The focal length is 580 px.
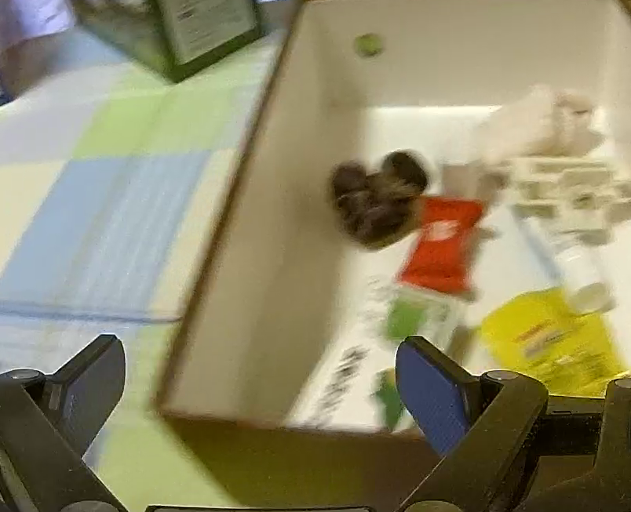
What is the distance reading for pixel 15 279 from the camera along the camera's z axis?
42.2cm

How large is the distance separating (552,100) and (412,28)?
0.412ft

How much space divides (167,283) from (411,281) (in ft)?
0.55

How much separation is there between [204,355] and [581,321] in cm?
21.3

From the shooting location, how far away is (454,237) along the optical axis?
1.168ft

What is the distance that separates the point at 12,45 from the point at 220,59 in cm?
30.3

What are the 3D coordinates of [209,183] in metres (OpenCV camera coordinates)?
(-0.085, -0.058, 0.465)

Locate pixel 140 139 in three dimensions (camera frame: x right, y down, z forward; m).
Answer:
(-0.160, -0.106, 0.519)

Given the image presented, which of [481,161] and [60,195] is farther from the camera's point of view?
[60,195]

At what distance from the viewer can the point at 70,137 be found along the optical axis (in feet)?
1.77

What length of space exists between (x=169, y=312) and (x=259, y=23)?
1.181 ft

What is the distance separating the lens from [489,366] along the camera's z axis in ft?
1.05

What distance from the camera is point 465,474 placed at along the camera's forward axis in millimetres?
70

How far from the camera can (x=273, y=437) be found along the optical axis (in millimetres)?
198

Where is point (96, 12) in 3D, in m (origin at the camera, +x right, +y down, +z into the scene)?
(-0.257, -0.287, 0.621)

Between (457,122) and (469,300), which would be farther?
(457,122)

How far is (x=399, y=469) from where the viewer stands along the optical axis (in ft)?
0.68

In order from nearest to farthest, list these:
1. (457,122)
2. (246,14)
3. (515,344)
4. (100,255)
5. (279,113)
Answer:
(515,344)
(279,113)
(100,255)
(457,122)
(246,14)

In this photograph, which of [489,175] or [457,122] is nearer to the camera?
[489,175]

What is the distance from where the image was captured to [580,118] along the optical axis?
393 mm

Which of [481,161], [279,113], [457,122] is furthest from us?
[457,122]

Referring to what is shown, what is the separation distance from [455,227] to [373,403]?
12.9 centimetres

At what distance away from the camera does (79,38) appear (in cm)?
69.2
